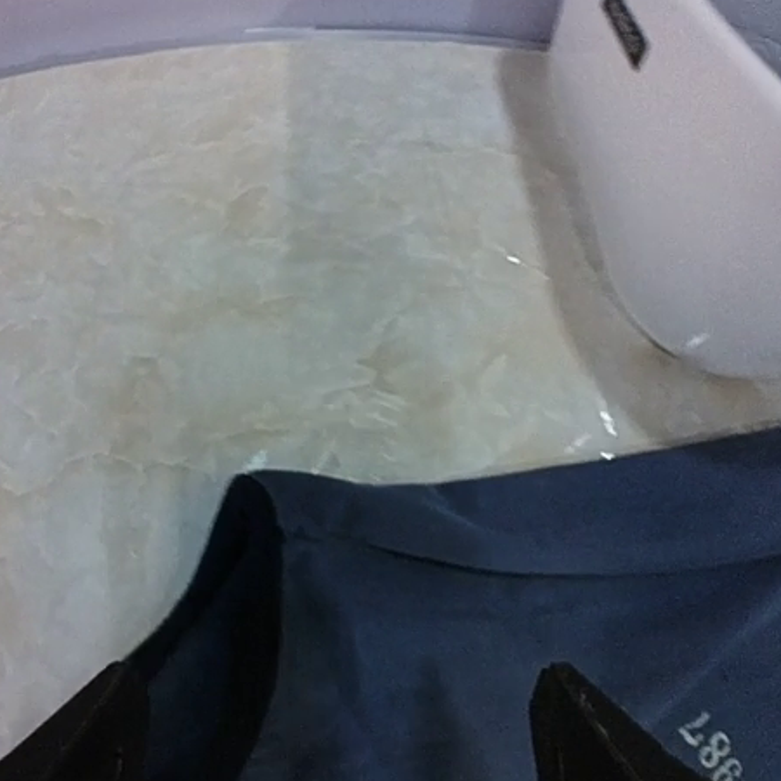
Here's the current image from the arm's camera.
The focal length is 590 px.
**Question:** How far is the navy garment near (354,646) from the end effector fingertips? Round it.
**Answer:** 0.11 m

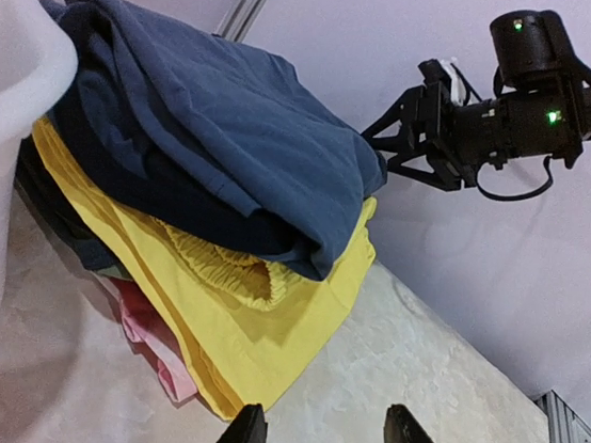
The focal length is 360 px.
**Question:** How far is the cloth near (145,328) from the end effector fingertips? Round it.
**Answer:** 0.13 m

